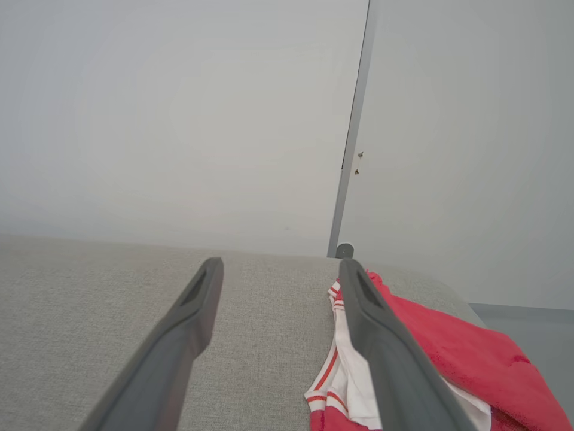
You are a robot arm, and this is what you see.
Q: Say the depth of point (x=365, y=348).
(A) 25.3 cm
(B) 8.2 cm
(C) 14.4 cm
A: (B)
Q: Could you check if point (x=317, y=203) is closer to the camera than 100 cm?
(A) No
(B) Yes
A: (B)
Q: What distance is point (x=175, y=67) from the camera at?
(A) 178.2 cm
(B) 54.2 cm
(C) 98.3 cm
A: (B)
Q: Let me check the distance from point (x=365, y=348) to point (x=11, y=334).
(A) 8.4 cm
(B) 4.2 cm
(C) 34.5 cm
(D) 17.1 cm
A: (C)
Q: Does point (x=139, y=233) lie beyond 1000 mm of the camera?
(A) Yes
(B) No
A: (B)
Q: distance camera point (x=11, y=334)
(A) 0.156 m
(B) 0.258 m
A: (B)
